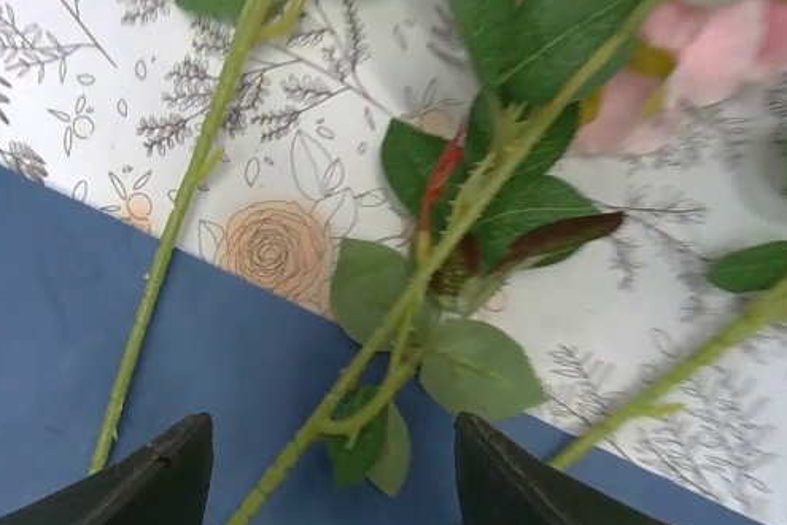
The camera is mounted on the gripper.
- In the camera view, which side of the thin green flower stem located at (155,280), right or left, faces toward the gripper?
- right
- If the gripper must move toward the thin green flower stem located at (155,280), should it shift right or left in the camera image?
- left
